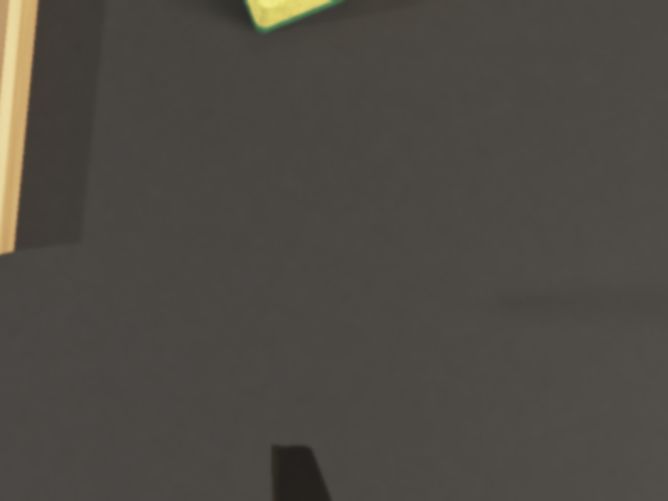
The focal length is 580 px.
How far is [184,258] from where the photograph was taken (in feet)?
0.634

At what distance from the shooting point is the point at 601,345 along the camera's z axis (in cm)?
22.2

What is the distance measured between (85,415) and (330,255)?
9.9 cm

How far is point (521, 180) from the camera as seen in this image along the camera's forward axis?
0.212 meters

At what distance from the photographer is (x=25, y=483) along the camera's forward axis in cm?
19.0

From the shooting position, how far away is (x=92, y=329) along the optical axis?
0.190 meters

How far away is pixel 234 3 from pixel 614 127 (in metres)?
0.140

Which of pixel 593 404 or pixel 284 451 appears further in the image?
pixel 593 404

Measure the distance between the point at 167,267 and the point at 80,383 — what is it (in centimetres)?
4.9

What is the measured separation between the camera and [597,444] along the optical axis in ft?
0.739

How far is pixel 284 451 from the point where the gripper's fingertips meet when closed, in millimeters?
44

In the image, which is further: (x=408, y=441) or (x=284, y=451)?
(x=408, y=441)

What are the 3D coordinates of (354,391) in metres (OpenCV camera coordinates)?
(0.007, 0.050, 0.207)

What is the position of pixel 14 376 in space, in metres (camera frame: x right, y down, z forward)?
(-0.106, 0.042, 0.187)

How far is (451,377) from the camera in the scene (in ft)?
0.699

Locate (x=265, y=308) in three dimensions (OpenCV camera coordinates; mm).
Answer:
(-24, 20, 199)

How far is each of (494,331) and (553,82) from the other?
0.090 metres

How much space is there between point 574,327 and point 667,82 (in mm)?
94

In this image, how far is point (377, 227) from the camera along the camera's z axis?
204 mm

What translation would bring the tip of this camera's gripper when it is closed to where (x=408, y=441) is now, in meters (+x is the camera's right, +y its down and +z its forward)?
(0.080, 0.030, 0.109)

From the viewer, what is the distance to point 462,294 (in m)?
0.211

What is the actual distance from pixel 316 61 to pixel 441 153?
0.175 feet
